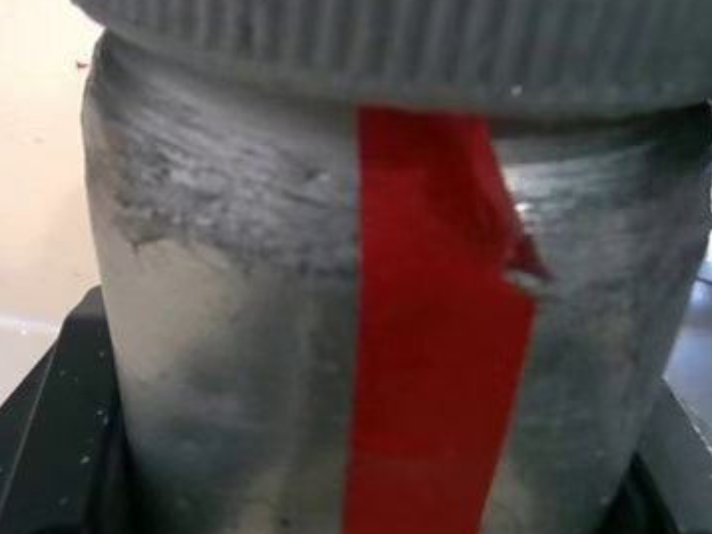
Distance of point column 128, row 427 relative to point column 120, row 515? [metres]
0.008 metres.
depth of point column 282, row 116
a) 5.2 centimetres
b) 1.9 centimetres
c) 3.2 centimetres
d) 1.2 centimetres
a
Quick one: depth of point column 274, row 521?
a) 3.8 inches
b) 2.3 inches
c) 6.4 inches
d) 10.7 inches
b
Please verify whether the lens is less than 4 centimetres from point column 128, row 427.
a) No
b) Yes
a
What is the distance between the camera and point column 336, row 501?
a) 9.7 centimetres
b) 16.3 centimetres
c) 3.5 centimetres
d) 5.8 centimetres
d
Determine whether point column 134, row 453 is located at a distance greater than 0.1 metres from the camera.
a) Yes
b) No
b
